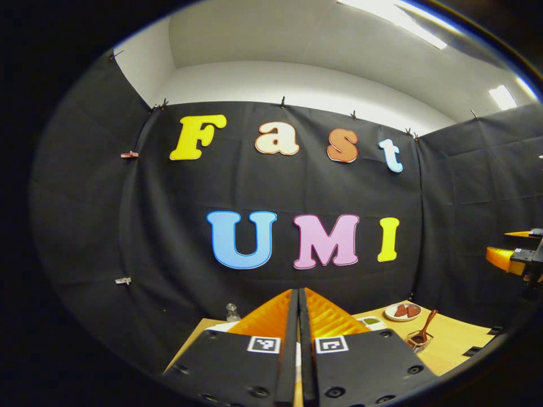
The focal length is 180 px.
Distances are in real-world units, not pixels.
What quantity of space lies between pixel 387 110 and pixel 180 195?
5.324ft

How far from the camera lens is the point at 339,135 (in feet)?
3.04

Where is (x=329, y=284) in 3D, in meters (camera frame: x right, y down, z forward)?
(0.282, 0.464, 0.796)

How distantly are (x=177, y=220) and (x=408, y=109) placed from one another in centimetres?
205.6

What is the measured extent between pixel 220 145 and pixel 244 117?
236 millimetres

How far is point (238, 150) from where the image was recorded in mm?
883

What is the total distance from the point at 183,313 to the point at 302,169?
108.5 cm

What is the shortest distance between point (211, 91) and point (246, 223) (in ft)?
3.32

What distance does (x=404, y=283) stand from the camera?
828mm

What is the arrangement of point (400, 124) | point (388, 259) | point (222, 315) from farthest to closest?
point (400, 124) > point (388, 259) > point (222, 315)

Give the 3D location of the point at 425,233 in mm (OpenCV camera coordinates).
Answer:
(1020, 225, 871)

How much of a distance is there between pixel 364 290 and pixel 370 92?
1.68 meters

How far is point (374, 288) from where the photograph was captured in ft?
2.63

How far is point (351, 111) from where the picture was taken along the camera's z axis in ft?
3.29

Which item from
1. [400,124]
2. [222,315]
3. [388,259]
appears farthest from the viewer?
[400,124]

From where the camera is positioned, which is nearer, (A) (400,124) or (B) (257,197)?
(B) (257,197)

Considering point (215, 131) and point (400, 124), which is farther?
point (400, 124)

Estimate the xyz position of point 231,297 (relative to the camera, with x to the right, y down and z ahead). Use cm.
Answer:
(-20.9, 51.3, 76.3)

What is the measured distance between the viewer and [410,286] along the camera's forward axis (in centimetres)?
83.0

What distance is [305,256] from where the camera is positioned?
81.7cm

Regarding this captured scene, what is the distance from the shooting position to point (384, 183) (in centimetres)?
91.1

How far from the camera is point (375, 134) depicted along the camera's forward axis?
962 mm
